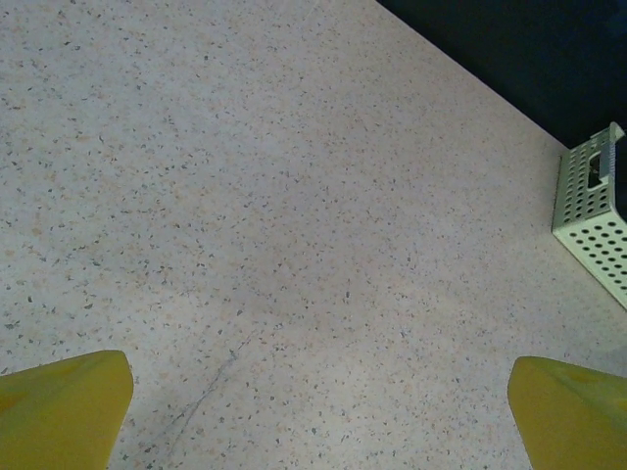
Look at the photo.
**Question:** Report the depth value at point (415, 297).
**Answer:** 0.354 metres, roughly.

**Question:** Is the camera closer to point (442, 233) than to point (242, 143)? Write 1 for yes and 0 for no.
**Answer:** 0

**Question:** depth from camera for point (75, 411)
**Answer:** That's 0.075 metres.

**Question:** How far apart are point (242, 143) and point (75, 411) in real space, point to point?
**Answer:** I'd say 0.262 metres.

**Question:** What is the distance between the camera and point (470, 298)?
**Answer:** Point (470, 298) sits about 0.393 metres away.

**Question:** the camera and point (554, 158) less than 1 metre apart? Write 1 for yes and 0 for no.
**Answer:** 1

